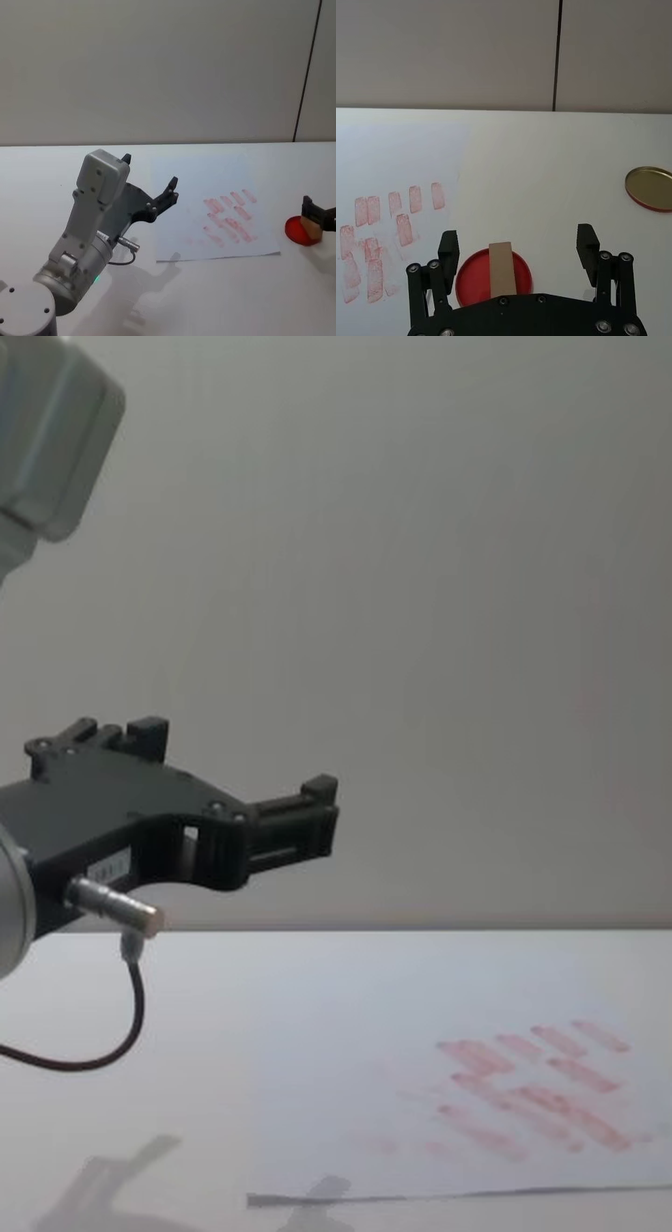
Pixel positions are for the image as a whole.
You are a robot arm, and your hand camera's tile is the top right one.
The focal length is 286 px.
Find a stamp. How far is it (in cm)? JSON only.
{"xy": [500, 267], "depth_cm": 21.8}
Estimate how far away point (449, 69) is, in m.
0.423
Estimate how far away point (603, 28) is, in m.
0.368
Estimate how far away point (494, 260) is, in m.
0.221
